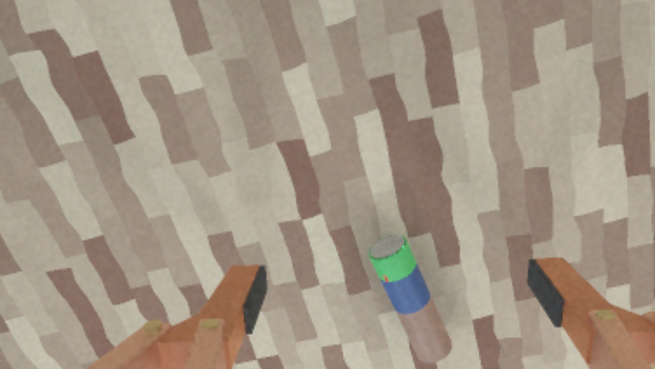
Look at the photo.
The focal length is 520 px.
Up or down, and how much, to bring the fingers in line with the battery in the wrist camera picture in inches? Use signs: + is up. -0.4
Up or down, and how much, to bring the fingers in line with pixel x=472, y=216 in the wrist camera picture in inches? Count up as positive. 0.6
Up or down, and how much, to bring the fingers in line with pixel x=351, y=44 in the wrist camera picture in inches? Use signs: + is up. 2.9
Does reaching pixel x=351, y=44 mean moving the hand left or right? left
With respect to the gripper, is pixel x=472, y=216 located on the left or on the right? right
